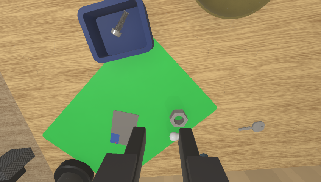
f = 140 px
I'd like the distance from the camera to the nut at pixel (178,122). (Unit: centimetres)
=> about 28.8 cm
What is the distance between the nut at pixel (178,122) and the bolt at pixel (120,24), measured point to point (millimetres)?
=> about 210 mm
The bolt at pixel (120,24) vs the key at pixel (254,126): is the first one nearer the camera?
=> yes
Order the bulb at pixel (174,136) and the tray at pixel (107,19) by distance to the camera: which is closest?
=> the tray
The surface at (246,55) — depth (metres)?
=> about 0.248 m
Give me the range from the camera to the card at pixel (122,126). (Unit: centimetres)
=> about 30.3 cm
